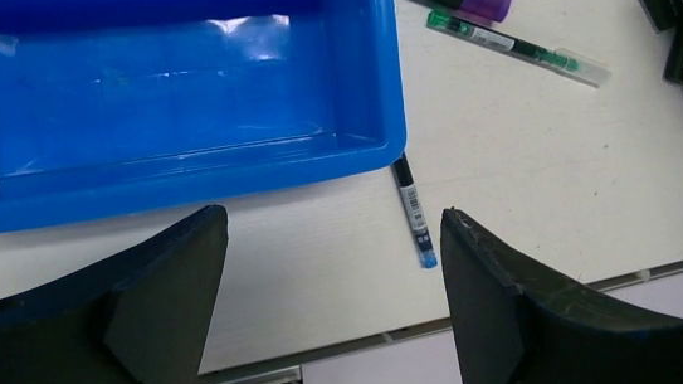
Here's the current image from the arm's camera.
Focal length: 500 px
Q: How far laterally do the gripper fingers have to travel to be aligned with the blue pen located at (415, 223)? No need to be exact.
A: Lining my fingers up with the blue pen located at (415, 223) takes a sideways move of 47 mm right.
Q: Exercise: find the lateral displacement from the fingertips to the green thin pen located at (564, 62). No need to be exact.
A: The lateral move that lines the hand up with the green thin pen located at (564, 62) is 151 mm right.
Q: The blue pen located at (415, 223) — depth? No need to be exact.
A: The camera's distance to the blue pen located at (415, 223) comes out to 313 mm.
Q: how far do the fingers have to go forward to get to the green thin pen located at (564, 62)
No need to be exact.
A: Projected onto the approach axis, the distance from the fingertips to the green thin pen located at (564, 62) comes to 185 mm.
